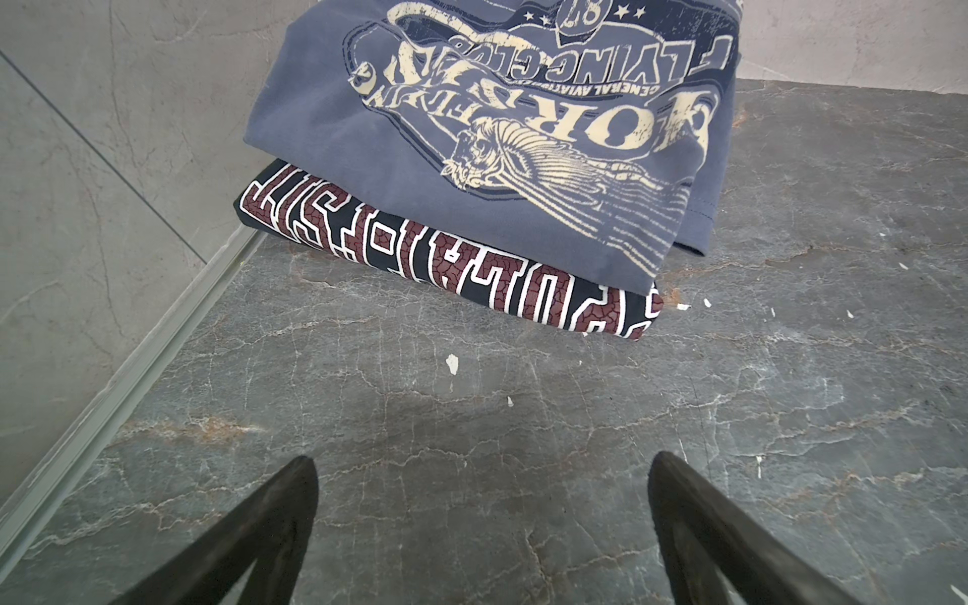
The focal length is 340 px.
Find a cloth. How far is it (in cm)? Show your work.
Location: (290, 204)
Opposite edges: (246, 187), (651, 322)
Apparent size = sqrt((651 - 246)^2 + (322 - 187)^2) = 427 px
Real size ≈ 24.6 cm
Distance from the camera = focal length * real size / apparent size = 340 * 24.6 / 427 = 19.6 cm
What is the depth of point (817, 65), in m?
0.33
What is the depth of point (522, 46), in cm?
22.3
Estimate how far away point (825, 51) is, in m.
0.32
